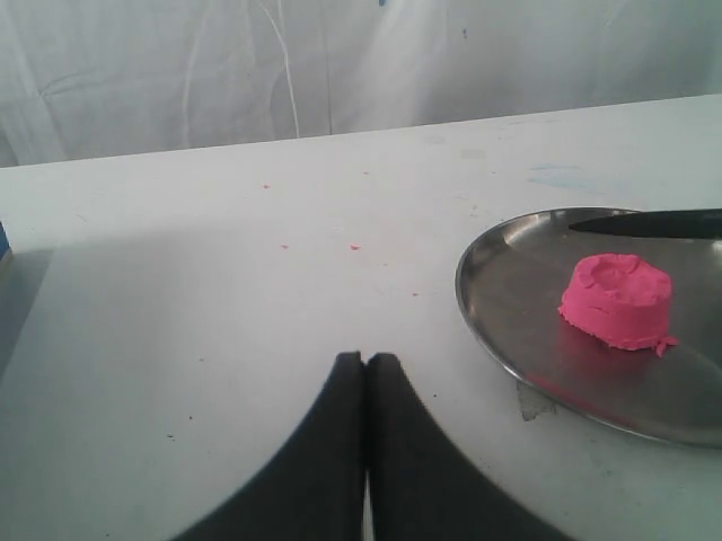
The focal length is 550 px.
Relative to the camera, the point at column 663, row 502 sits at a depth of 266 millimeters.
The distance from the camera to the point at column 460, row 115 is 799 millimeters.
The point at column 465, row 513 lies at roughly 64 millimeters from the camera.
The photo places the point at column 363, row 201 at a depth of 555 millimeters.
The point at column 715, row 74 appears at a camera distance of 842 millimeters.
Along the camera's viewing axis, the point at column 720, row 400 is 322 millimeters out.
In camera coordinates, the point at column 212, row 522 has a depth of 62 millimeters.
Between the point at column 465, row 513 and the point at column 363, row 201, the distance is 497 millimeters.
